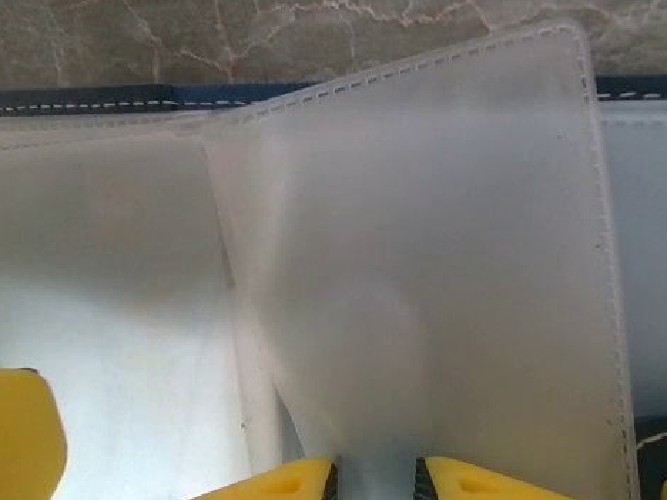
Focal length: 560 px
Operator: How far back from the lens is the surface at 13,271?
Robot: In camera coordinates, the surface at 13,271 has a depth of 10.6 centimetres.
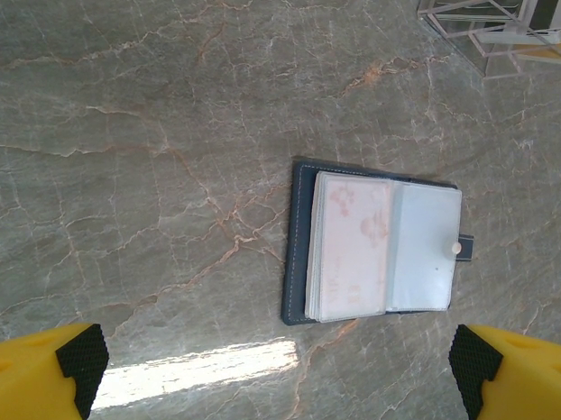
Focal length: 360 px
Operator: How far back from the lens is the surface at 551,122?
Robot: In camera coordinates, the surface at 551,122 has a depth of 37.6 centimetres.
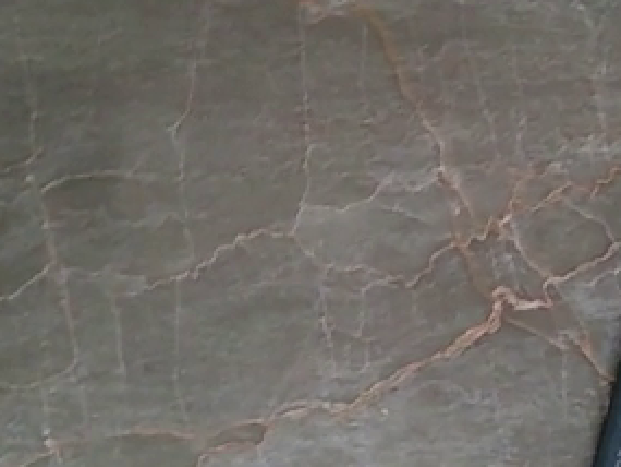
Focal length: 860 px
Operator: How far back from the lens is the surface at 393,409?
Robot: In camera coordinates, the surface at 393,409 has a depth of 16.9 centimetres.
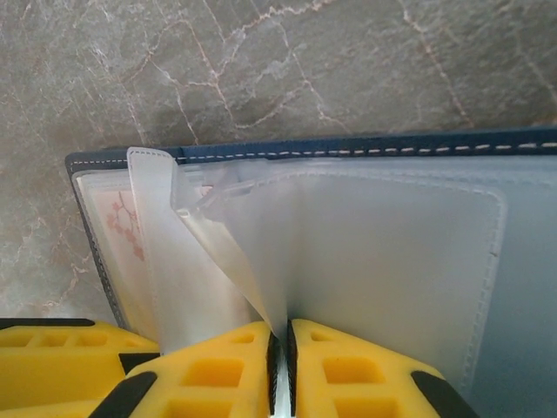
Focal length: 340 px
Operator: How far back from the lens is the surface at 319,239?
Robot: In camera coordinates, the surface at 319,239 has a depth of 8.0 centimetres.
